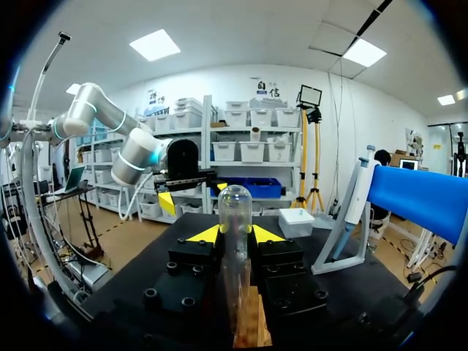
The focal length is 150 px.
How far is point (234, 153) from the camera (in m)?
1.87
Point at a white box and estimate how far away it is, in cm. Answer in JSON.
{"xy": [224, 149], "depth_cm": 185.5}
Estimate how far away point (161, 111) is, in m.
2.41
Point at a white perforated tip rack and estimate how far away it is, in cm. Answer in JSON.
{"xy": [295, 216], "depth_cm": 51.0}
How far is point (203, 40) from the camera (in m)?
1.53
